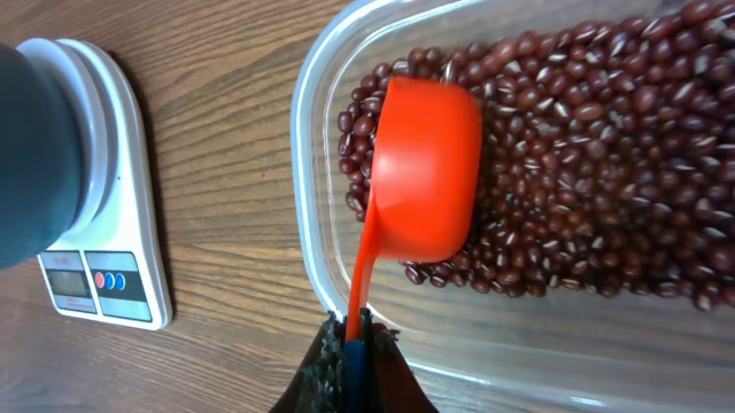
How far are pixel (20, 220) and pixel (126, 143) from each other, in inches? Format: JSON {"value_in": 2.9}
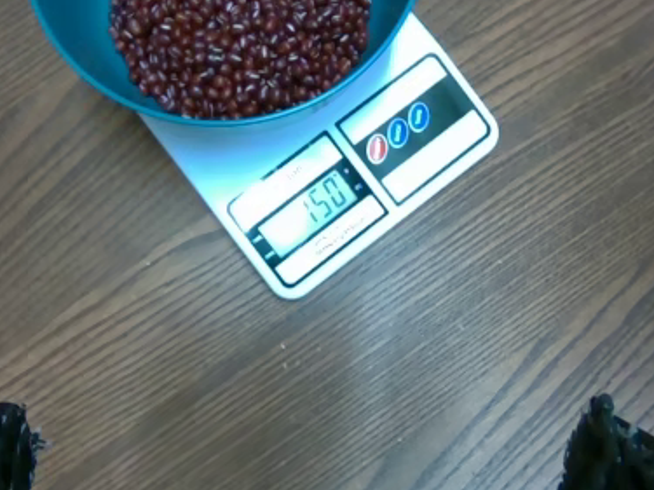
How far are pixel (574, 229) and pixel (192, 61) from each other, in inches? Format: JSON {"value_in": 8.8}
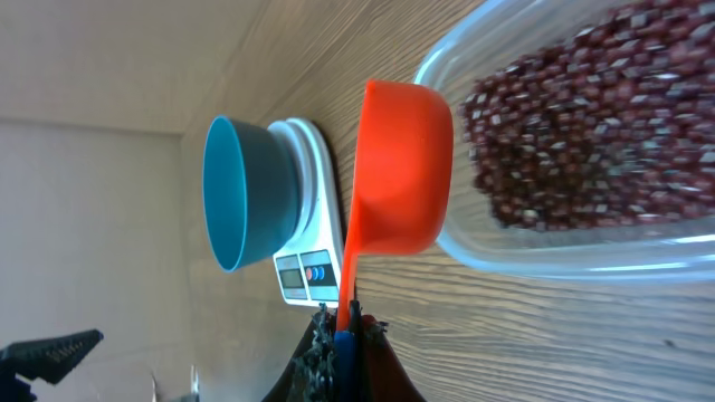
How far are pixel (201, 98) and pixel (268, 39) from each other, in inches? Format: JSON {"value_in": 16.0}
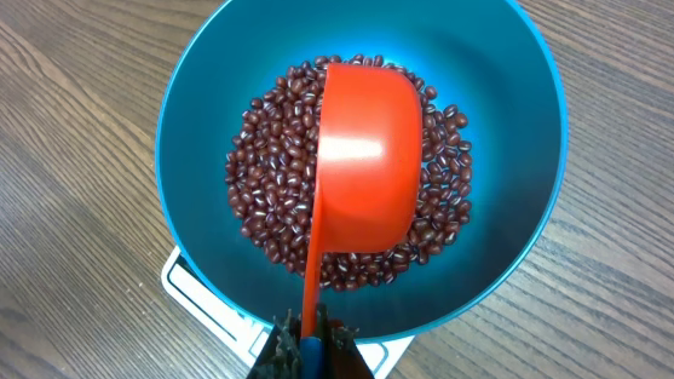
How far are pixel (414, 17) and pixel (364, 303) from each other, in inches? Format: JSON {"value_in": 5.5}
